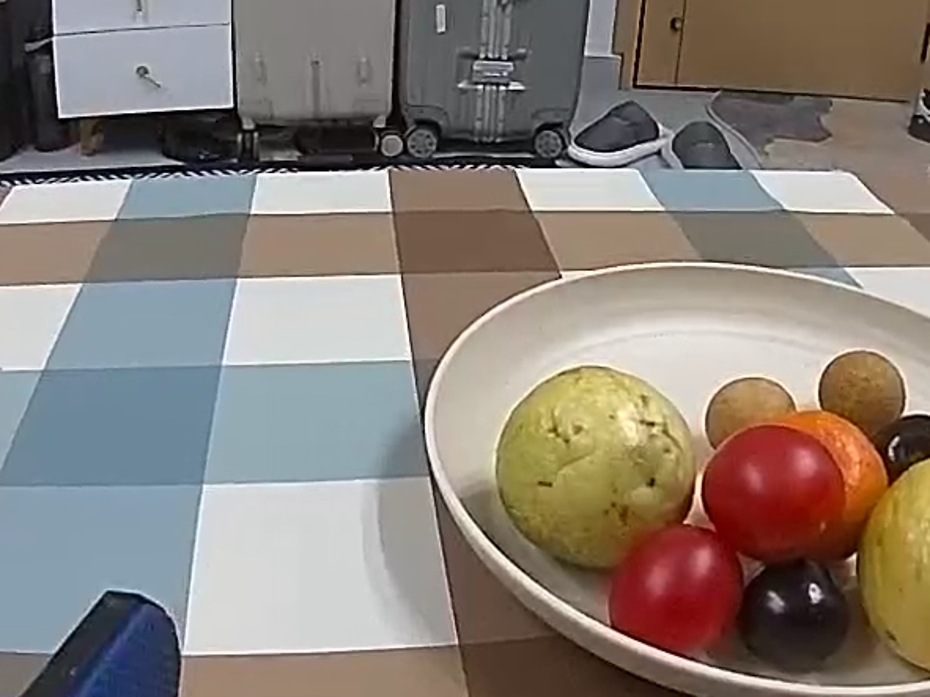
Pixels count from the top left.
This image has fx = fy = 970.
[request] what move in the camera's directions, left/right, up/down and forward/back, gets the red tomato at pixel (767,482) to where the white plate at pixel (680,326) is?
[reply] left by 0.5 cm, up by 3.3 cm, forward by 13.3 cm
[request] Based on the photo, is the red tomato at pixel (767,482) too wide to grip with fingers that open to 1.4 cm? Return a boolean.
[reply] true
